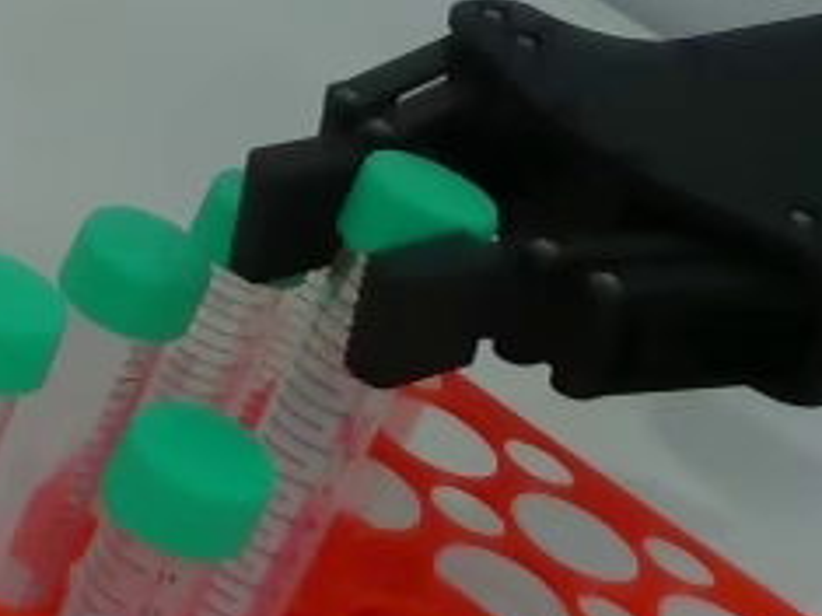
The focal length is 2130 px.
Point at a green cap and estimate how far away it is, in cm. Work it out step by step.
Pixel: (190, 470)
Edges: (118, 446), (259, 516)
Span in the image = √((259 - 118)² + (516 - 446)²) = 157 px
Real span ≈ 2.0 cm
Depth = focal length · real span / span in the image = 2130 · 2.0 / 157 = 27.1 cm
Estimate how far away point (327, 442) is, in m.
0.311
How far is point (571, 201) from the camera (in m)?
0.320
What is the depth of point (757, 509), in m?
0.615
